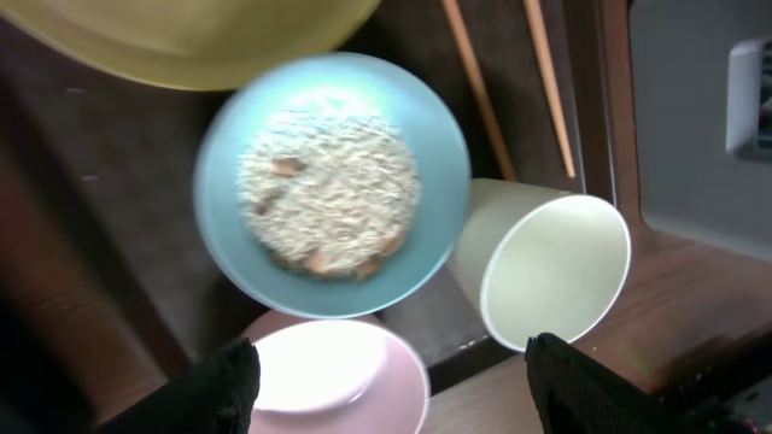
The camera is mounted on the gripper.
1. I need to know whether the light blue bowl located at x=357, y=74 is too wide for fingers that open to 0.05 metres. Is it? Return JSON.
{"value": true}
2. To get the black tray located at x=103, y=132 over to the light blue bowl located at x=357, y=74, would it have to go right or left in the image? Return JSON.
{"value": "right"}
